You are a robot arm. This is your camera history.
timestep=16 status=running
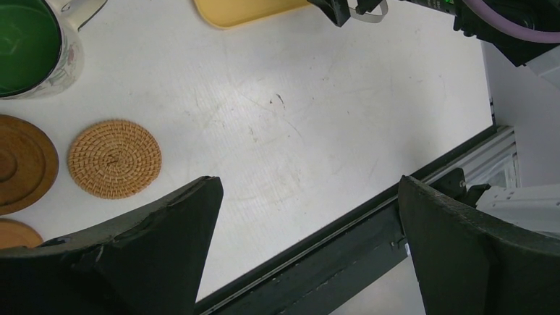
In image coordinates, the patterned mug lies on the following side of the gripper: left.
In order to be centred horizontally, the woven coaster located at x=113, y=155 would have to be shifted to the right.
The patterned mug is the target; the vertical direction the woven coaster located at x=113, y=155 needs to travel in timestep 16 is up.
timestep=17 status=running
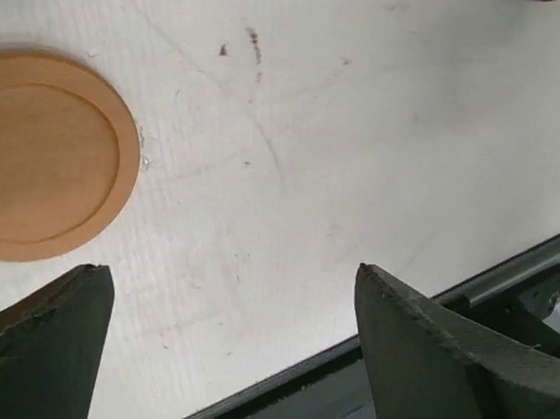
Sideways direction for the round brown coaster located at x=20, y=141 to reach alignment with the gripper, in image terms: right.
